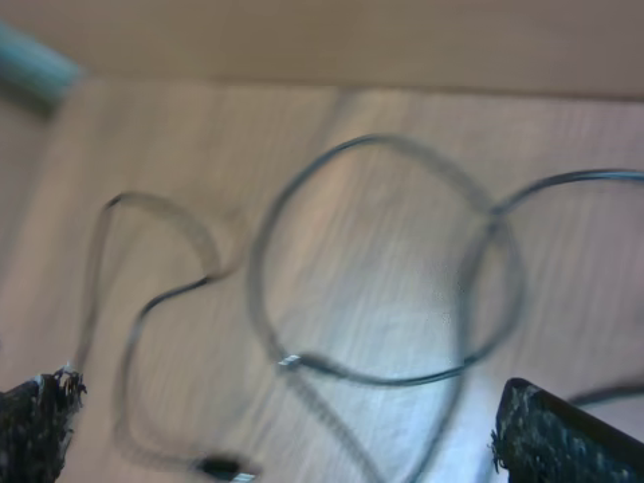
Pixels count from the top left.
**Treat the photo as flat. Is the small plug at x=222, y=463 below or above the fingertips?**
below

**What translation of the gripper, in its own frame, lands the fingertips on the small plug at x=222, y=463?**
0.052 m left, 0.220 m down, 0.156 m forward

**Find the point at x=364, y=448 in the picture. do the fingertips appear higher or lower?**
higher

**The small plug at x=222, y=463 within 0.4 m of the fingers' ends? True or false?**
true

